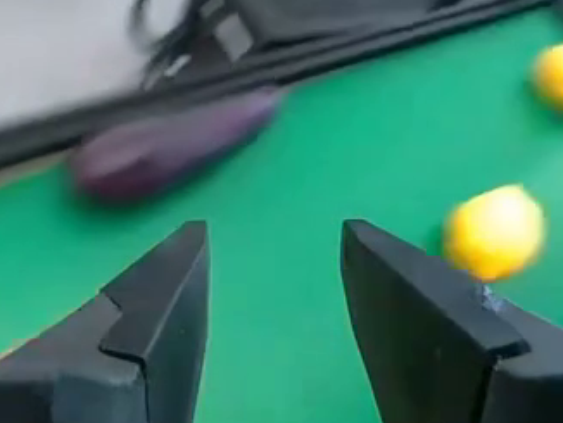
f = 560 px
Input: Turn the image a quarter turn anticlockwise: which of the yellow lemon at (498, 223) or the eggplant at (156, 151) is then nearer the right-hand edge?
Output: the yellow lemon
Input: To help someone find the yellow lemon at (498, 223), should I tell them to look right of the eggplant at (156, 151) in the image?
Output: yes
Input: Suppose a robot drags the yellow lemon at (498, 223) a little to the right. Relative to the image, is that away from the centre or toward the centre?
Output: away from the centre
